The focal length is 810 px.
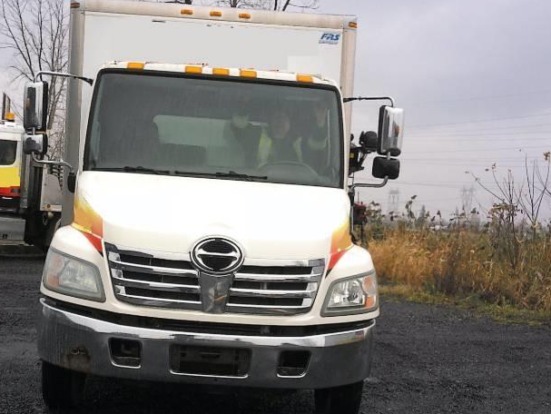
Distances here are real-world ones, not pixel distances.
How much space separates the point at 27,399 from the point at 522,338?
19.6ft

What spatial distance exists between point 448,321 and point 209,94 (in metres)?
5.53

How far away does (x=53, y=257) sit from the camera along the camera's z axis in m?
4.62

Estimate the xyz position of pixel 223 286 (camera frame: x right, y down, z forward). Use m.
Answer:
(-0.28, 0.43, 4.43)

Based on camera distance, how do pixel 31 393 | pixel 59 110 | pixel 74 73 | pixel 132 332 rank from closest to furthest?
pixel 132 332 < pixel 31 393 < pixel 74 73 < pixel 59 110

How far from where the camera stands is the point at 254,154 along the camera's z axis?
5.68m

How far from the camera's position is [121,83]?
581 centimetres

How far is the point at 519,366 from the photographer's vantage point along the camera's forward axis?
7.63 meters

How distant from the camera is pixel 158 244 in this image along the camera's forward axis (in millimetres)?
4453

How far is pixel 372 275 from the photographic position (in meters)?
4.84

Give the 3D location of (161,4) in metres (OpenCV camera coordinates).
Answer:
(-1.05, -1.85, 7.36)

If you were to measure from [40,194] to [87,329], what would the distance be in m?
11.3

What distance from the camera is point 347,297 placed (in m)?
4.65

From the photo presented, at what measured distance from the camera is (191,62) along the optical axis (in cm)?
721

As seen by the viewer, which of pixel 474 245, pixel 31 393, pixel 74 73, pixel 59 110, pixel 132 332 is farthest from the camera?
pixel 59 110

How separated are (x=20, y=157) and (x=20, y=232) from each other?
1.43 meters

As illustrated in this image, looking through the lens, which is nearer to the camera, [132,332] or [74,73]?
[132,332]

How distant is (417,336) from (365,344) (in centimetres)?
442

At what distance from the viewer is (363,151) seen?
22.8 feet

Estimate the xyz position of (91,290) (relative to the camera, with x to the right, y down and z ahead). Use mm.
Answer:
(-1026, 463, 4445)

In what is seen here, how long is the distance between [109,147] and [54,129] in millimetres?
16120

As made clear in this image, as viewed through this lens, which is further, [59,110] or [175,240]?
[59,110]

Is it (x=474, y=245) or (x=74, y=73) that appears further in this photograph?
(x=474, y=245)
